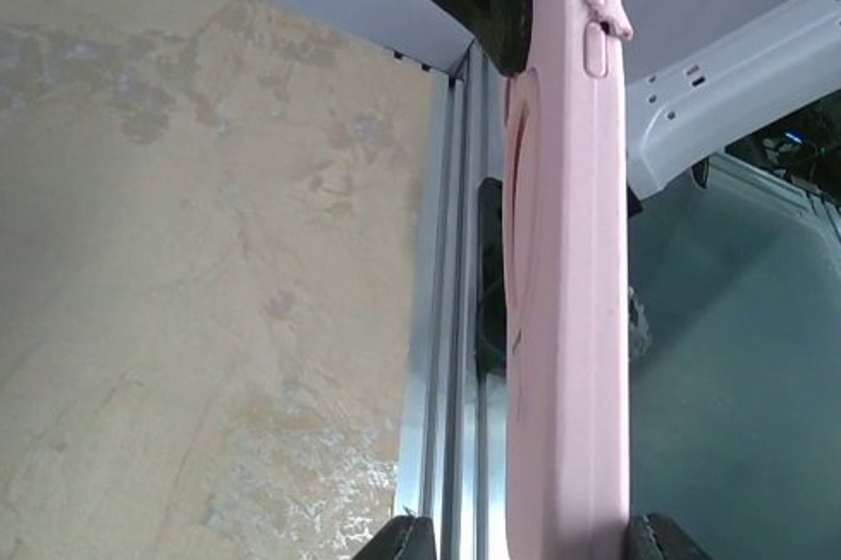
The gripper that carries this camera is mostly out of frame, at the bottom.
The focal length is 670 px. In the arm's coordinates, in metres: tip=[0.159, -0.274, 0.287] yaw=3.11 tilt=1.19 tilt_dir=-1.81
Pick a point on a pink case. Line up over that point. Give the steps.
Pink case: pixel (564, 105)
Where the gripper would land: (529, 552)
Offset right in the image ~ -0.009 m (measured in the arm's xy plane; from this camera angle, the point appears right of the landing spot)
Offset up in the image ~ 0.061 m
Image right, in the arm's axes = (cos(yaw), sin(yaw)) = (cos(3.11), sin(3.11)) = (-1.000, 0.032)
Image up, in the arm's axes = (-sin(yaw), cos(yaw)) = (-0.032, -1.000)
Move = offset right * image right + offset up * image up = -0.009 * (-1.000, 0.032) + 0.061 * (-0.032, -1.000) = (0.007, -0.061) m
Goal = tip + move = (0.159, -0.274) + (0.007, -0.061) = (0.166, -0.335) m
Length of the move = sqrt(0.007**2 + (-0.061)**2) = 0.061 m
Lined up before moving (within 0.02 m)? 0.061 >= 0.02, so no
